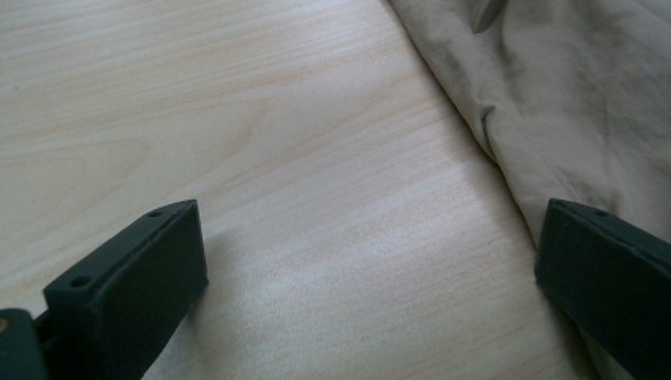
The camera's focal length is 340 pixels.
Prompt: Range to the point at [19, 189]? Round it.
Response: Looks like 4 in.

Prompt: Report the depth value at the point at [227, 222]. Round it.
Response: I'd say 4 in.

Prompt: Let me check the distance from the point at [34, 121] to the point at [19, 189]. Round it.
Response: roughly 1 in

